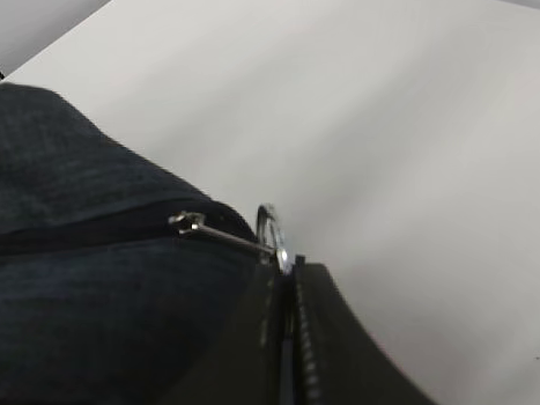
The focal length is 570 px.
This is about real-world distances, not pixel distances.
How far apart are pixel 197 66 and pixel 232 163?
0.156m

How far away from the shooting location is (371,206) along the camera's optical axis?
327 mm

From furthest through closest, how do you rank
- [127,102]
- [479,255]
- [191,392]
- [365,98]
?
1. [127,102]
2. [365,98]
3. [479,255]
4. [191,392]

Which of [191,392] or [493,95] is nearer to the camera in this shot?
[191,392]

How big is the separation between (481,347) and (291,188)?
6.17 inches

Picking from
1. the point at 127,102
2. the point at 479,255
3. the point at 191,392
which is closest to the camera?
the point at 191,392

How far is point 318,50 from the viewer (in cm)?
45.6

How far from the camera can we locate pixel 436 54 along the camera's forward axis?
0.388 metres

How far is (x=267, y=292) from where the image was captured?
0.101 m

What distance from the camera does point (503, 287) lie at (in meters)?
0.264

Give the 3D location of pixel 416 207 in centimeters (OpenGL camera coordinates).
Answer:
(8.2, -0.3, -31.3)

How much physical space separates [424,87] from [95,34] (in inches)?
17.54

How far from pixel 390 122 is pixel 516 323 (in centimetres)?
15.8

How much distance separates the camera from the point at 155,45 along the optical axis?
58.7 cm

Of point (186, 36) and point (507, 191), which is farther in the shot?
point (186, 36)

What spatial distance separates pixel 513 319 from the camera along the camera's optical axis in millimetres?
253

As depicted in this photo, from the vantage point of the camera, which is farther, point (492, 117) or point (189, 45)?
point (189, 45)

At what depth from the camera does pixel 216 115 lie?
17.93 inches

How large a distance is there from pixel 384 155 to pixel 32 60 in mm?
511

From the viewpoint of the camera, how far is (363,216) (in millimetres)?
325

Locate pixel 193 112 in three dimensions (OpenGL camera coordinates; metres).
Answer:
(-0.063, 0.075, -0.473)

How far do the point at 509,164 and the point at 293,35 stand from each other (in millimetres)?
247

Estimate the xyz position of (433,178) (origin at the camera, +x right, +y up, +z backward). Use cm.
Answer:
(9.3, 1.4, -32.1)
